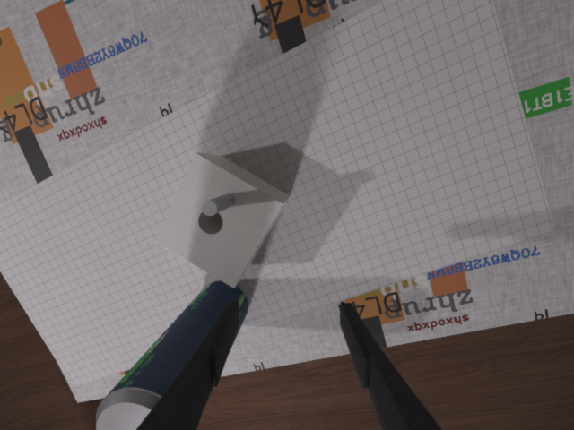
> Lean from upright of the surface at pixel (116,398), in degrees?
45°
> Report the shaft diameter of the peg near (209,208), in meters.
0.010 metres
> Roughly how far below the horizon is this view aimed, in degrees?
77°
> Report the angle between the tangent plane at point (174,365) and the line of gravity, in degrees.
0°
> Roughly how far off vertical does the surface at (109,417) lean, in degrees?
90°
